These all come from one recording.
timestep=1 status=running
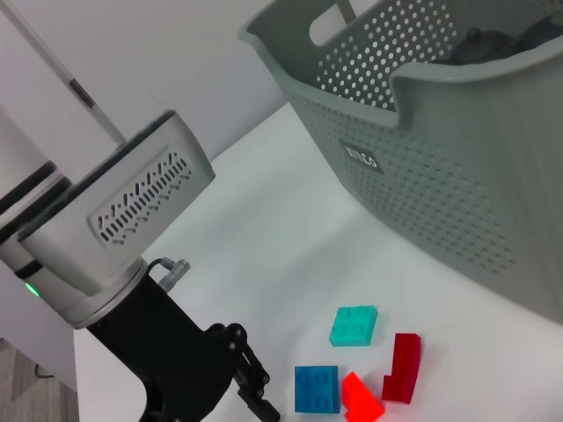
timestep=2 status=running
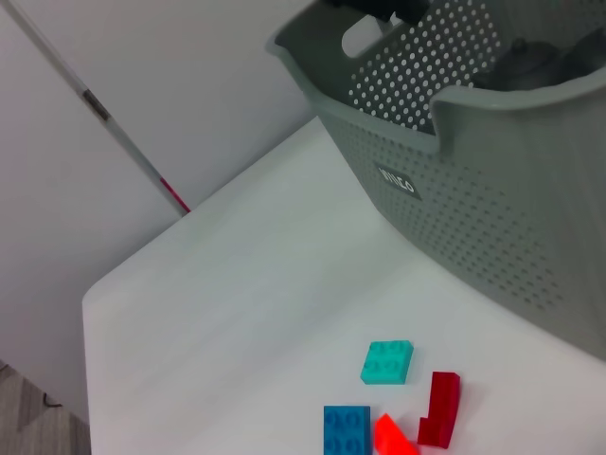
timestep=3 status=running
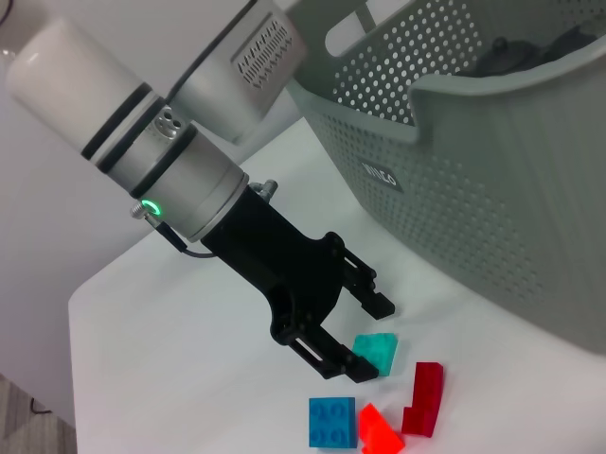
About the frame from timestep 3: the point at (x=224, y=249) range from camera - 34.0 cm
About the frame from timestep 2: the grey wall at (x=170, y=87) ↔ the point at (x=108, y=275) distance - 27.5 cm
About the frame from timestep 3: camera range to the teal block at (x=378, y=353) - 40.3 cm
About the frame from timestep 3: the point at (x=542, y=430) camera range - 31.2 cm
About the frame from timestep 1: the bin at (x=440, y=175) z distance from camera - 29.8 cm
